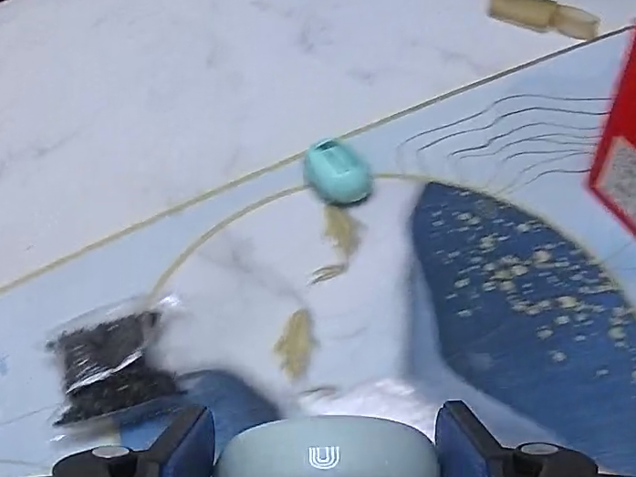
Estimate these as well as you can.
Pick the item nearer the photo's right edge: the teal oval gadget or the beige bottle at column 543, row 13?
Answer: the beige bottle
In pixel coordinates, is x of the beige bottle at column 543, row 13 minus x of the teal oval gadget positive or negative?
Answer: positive
